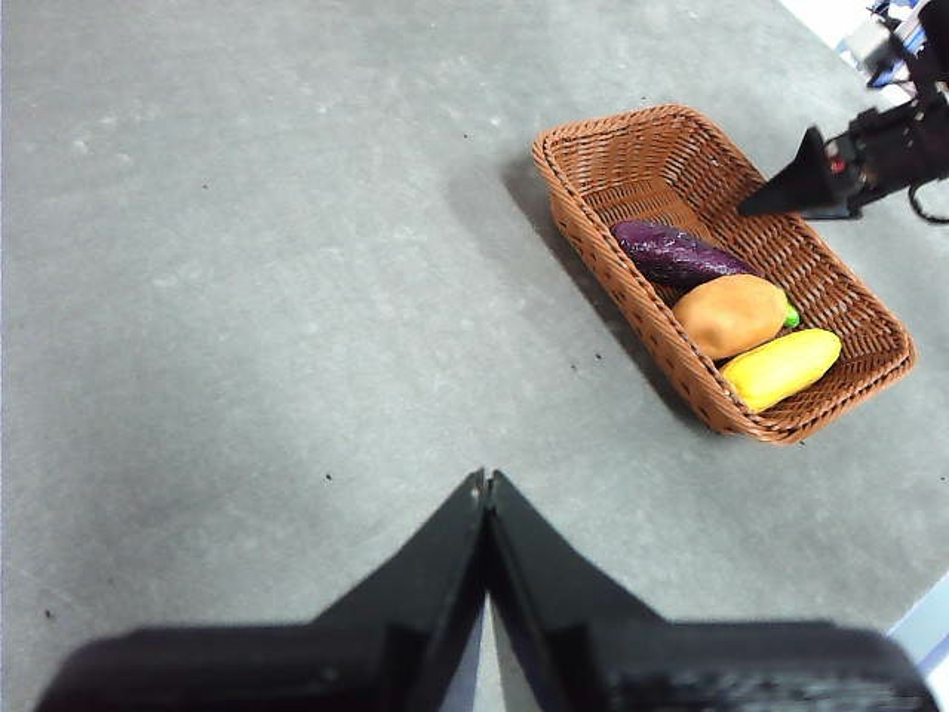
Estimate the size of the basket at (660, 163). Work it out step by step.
Actual size ≈ 29.1 cm
Edges: (591, 120), (837, 415)
Size in pixels = √((837 − 591)² + (415 − 120)²) = 384 px
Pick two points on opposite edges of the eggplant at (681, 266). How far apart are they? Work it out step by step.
Actual size ≈ 4.2 cm
Edges: (677, 287), (689, 234)
Size in pixels = √((689 − 677)² + (287 − 234)²) = 54 px
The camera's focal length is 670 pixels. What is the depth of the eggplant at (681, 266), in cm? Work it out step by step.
Depth = focal length × actual size / size in pixels = 670 × 4.2 / 54 = 52.1 cm
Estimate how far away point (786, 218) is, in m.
0.536
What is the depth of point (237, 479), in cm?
37.8
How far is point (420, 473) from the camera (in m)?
0.408
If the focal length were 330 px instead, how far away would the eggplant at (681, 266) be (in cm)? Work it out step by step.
Depth = focal length × actual size / size in pixels = 330 × 4.2 / 54 = 25.7 cm
